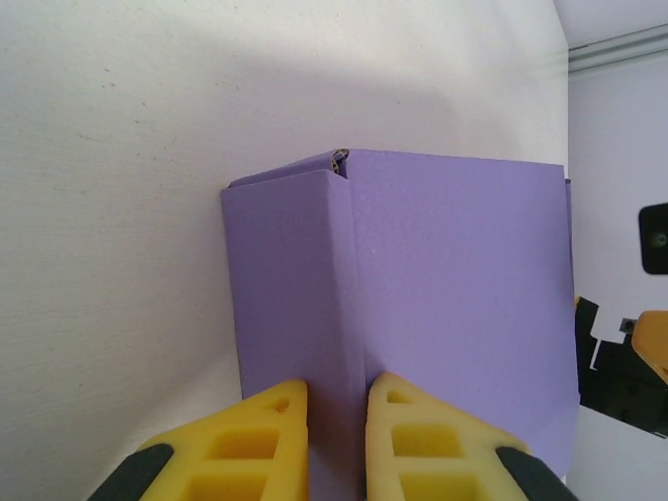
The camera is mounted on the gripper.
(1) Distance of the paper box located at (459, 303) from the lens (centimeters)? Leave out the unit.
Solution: 11.2
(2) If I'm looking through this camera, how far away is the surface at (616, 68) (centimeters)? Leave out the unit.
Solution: 62.1
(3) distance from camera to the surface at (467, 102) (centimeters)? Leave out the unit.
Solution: 25.4
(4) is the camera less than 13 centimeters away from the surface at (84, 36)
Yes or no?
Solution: Yes.
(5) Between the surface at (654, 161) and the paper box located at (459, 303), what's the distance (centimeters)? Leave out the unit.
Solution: 66.8
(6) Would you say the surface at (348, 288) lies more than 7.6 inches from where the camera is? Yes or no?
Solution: No.
